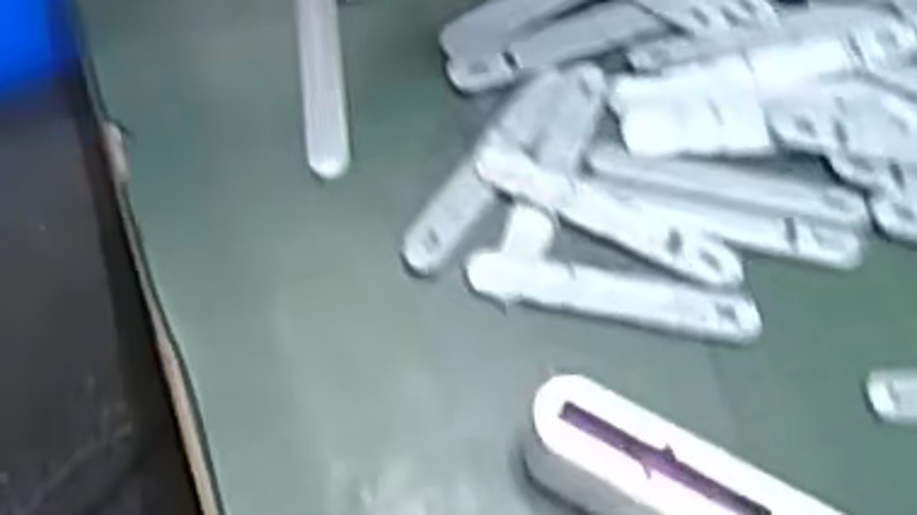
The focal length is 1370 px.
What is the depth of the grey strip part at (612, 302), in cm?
45.7
